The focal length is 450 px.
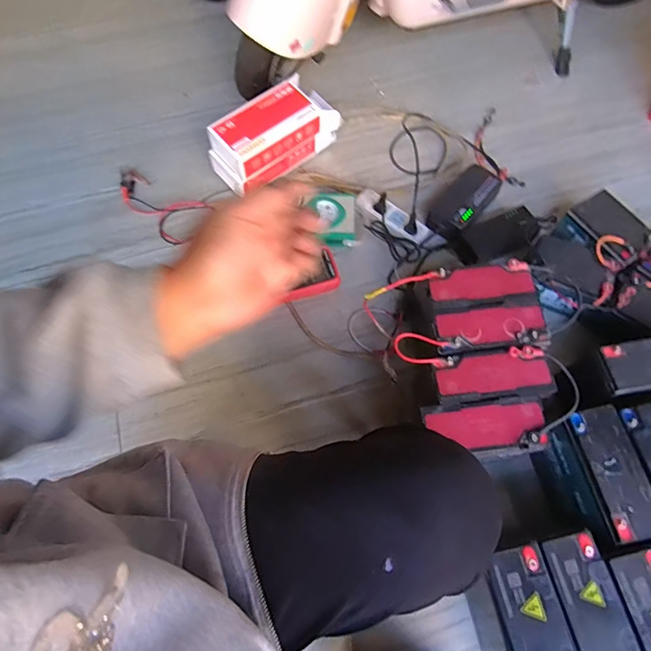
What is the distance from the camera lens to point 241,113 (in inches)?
36.10

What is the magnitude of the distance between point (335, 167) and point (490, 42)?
1.891ft

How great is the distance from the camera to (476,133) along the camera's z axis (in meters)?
1.071

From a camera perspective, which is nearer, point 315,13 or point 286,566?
point 286,566

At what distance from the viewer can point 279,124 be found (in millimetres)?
912

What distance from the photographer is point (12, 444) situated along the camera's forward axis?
0.938 ft

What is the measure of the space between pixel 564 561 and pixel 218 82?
1219 millimetres

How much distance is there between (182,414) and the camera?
814mm

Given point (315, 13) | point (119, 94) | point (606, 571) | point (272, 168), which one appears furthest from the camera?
point (119, 94)

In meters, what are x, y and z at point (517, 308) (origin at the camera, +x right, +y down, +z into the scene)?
(0.310, -0.027, 0.723)

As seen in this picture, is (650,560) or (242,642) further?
(650,560)

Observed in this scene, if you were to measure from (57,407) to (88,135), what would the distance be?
998 mm

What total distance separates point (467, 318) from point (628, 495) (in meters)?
0.322

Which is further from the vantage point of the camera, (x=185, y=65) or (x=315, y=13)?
(x=185, y=65)

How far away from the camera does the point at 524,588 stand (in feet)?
1.855

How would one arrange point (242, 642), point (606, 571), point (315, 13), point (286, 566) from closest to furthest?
point (242, 642)
point (286, 566)
point (606, 571)
point (315, 13)

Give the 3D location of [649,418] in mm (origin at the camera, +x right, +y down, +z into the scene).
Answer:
(468, 134, 649)

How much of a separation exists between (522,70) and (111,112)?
1.058 m

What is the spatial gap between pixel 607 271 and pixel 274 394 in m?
0.655

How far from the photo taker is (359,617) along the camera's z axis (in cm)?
32.9

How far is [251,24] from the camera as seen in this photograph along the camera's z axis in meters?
0.850

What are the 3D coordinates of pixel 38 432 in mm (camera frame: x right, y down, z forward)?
(-183, 68, 285)

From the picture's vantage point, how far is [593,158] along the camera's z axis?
3.474 ft
